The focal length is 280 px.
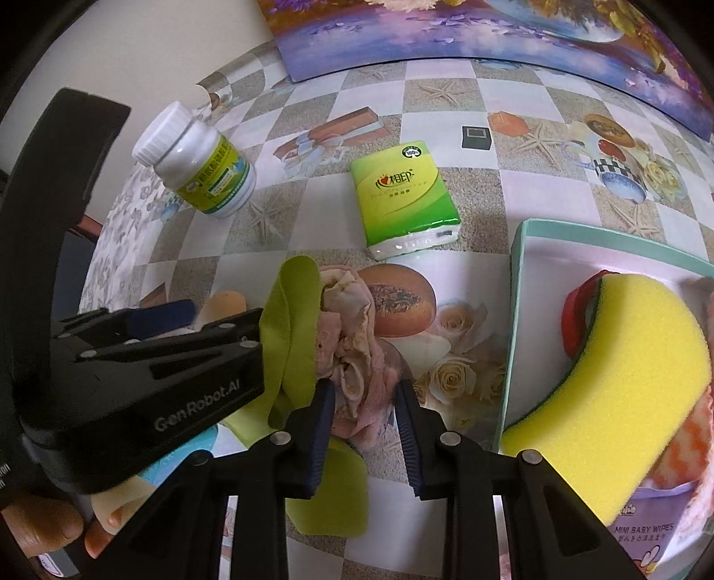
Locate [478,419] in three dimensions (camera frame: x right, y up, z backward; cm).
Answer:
(5.5, -5.0, -11.6)

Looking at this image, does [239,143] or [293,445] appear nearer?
[293,445]

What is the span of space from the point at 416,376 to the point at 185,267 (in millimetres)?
214

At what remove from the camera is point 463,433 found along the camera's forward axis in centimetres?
11.6

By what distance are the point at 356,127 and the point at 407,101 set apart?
51 mm

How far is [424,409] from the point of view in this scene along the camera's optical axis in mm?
95

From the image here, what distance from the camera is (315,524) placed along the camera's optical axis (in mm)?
119

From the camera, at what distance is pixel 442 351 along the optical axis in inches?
5.08

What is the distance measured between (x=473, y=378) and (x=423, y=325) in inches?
1.42

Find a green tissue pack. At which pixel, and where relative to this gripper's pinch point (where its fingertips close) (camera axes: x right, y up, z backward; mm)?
(401,196), offset (19, 96, 1)

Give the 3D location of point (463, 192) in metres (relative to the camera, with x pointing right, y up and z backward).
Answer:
(0.061, 0.072, -0.144)

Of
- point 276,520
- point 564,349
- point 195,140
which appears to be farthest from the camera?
point 195,140

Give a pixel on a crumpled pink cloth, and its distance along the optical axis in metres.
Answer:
[352, 338], 0.123 metres

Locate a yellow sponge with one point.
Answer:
[625,379]

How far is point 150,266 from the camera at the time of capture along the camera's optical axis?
0.234 m

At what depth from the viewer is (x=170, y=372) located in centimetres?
6.7

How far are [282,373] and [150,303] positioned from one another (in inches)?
8.24

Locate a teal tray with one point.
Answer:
(517, 312)

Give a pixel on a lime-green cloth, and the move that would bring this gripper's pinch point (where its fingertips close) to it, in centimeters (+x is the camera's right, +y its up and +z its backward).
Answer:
[290,321], offset (-3.2, 3.3, 1.1)

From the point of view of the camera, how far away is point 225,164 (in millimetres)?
162

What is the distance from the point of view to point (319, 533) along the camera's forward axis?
11.8 centimetres

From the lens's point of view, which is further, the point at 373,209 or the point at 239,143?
the point at 239,143
